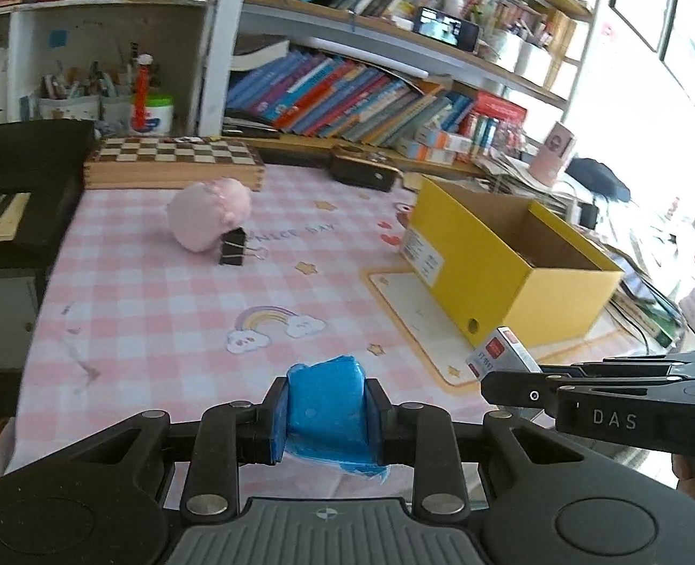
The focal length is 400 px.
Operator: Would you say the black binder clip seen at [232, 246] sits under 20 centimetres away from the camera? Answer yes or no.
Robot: no
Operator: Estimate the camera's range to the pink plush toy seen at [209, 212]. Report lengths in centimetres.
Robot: 39.5
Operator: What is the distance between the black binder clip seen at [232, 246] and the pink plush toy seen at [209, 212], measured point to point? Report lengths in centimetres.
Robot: 5.3
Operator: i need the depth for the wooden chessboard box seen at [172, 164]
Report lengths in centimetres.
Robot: 54.9
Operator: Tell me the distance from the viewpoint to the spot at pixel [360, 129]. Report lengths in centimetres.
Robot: 89.4
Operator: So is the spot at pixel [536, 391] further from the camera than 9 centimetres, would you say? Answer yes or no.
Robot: yes
